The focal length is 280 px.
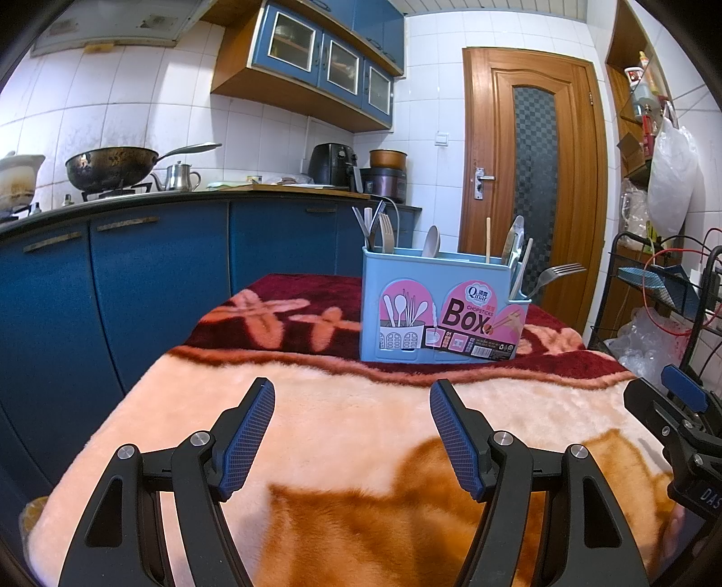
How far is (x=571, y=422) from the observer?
0.567 feet

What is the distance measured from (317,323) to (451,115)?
5.413 ft

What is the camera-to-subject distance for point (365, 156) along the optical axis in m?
1.707

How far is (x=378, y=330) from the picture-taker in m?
0.270

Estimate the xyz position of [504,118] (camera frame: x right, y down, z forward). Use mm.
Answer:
(814, -1036, 1094)

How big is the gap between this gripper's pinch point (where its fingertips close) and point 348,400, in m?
0.089

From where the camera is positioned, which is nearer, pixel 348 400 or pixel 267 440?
pixel 267 440

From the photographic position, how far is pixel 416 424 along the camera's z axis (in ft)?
0.615

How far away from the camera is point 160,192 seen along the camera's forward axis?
50.4cm

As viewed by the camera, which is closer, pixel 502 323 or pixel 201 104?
pixel 502 323

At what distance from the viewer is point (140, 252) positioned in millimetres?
483

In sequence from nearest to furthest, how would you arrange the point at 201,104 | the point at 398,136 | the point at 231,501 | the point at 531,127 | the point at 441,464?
1. the point at 231,501
2. the point at 441,464
3. the point at 201,104
4. the point at 531,127
5. the point at 398,136

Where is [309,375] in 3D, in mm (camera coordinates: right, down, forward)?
(-40, 59, 240)

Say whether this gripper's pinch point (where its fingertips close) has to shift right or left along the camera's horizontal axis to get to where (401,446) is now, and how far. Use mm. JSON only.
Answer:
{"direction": "right", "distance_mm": 32}

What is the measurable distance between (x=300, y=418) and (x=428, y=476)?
0.322ft

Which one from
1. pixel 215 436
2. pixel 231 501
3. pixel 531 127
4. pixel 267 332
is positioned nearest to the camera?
pixel 215 436

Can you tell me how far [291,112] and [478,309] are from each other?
1525 mm

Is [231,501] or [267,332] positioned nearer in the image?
[231,501]

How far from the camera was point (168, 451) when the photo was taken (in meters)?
0.067

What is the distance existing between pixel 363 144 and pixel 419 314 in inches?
71.99

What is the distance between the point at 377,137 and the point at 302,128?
548 millimetres

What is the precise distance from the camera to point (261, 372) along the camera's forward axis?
23.7cm

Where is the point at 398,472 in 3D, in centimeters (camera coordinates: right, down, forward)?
(2.6, 9.9, 14.7)

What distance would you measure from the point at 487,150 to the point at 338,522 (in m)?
1.630

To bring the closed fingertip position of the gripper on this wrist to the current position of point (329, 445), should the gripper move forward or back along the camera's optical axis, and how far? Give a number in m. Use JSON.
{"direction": "forward", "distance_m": 0.036}

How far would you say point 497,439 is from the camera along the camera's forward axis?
72 mm

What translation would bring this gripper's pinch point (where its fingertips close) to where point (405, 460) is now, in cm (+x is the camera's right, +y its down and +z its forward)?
(3.2, 6.1, 2.6)
